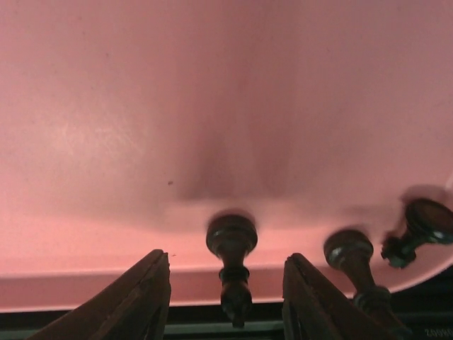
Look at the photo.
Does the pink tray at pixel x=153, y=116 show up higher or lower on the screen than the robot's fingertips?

In the picture, the pink tray at pixel x=153, y=116 appears higher than the robot's fingertips.

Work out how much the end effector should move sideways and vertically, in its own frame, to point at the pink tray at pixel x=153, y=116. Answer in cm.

Go 2.3 cm to the left and 5.0 cm up.

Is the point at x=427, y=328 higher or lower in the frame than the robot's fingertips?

In the frame, the point at x=427, y=328 appears lower than the robot's fingertips.

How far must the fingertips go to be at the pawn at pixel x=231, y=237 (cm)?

Looks like 1.0 cm.

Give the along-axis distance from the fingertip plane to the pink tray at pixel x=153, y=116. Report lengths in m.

Still 0.010 m.

